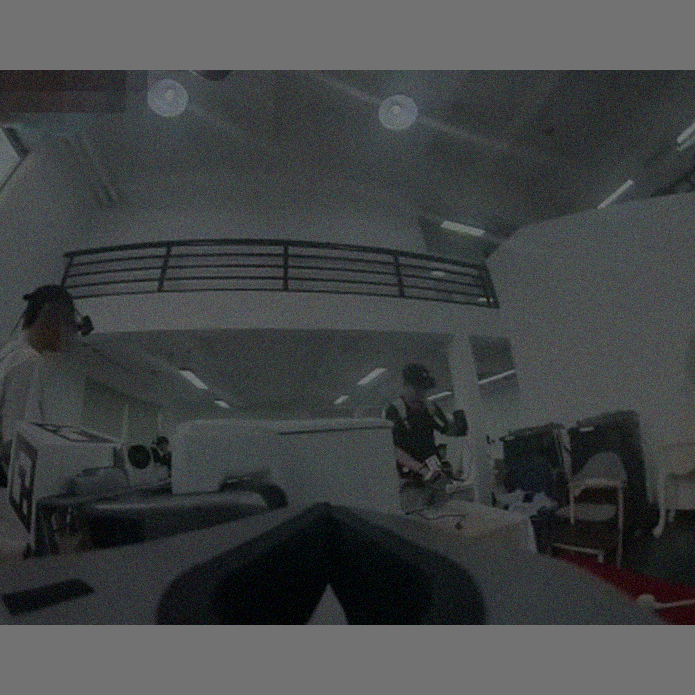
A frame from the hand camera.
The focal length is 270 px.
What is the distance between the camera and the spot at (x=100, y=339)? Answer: 8.1 feet
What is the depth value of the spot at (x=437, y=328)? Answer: 9.8 feet
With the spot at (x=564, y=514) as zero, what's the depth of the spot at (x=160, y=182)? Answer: 6.2 feet
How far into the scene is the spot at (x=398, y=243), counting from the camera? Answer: 11.5 feet
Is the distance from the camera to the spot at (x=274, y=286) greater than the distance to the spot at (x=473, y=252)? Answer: no
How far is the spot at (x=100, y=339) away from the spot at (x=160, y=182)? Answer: 7.7 feet
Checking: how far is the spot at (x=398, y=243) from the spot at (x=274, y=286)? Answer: 5.7 feet
